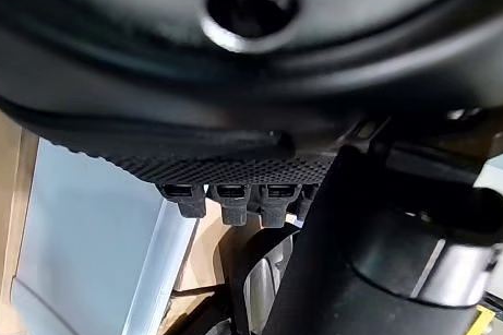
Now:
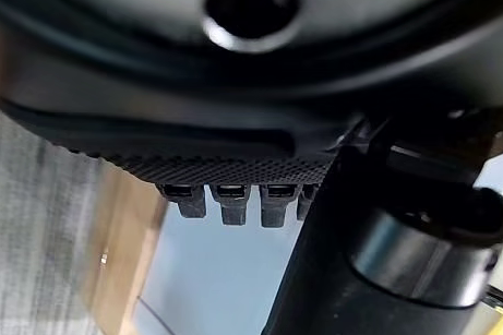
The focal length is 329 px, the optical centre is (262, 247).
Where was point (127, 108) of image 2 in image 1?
on the gripper
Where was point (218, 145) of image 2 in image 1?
on the gripper
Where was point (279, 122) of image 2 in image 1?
on the gripper
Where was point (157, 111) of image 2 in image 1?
on the gripper
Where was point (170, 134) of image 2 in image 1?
on the gripper
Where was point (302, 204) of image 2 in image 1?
on the gripper
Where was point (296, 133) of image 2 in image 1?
on the gripper
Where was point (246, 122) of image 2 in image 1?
on the gripper
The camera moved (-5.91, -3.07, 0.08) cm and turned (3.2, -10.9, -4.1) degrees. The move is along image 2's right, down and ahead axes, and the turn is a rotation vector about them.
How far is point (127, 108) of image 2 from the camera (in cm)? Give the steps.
Same point in image 1: it moves with the camera, so can't triangulate
Estimated depth ≈ 6.0 cm
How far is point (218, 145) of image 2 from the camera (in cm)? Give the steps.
Same point in image 1: it moves with the camera, so can't triangulate
Estimated depth ≈ 6.9 cm
